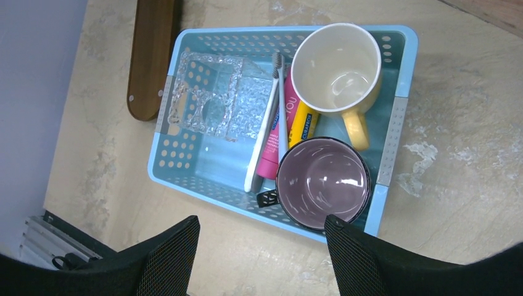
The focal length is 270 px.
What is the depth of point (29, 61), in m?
0.594
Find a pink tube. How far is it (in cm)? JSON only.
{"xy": [267, 166], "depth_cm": 34.1}
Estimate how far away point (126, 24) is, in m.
0.562
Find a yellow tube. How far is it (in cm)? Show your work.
Pixel: (306, 118)
Edge pixels: (292, 124), (314, 130)
Span in the image = √((314 - 292)² + (130 - 124)²) = 23 px
Physical span ≈ 2.7 cm
Distance from the camera = focal length · physical span / span in the image = 270 · 2.7 / 23 = 31.7 cm
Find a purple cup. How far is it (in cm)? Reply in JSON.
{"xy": [322, 176], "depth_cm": 29.3}
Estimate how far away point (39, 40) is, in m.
0.602
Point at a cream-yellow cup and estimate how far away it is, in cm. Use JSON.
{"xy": [337, 61], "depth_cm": 30.0}
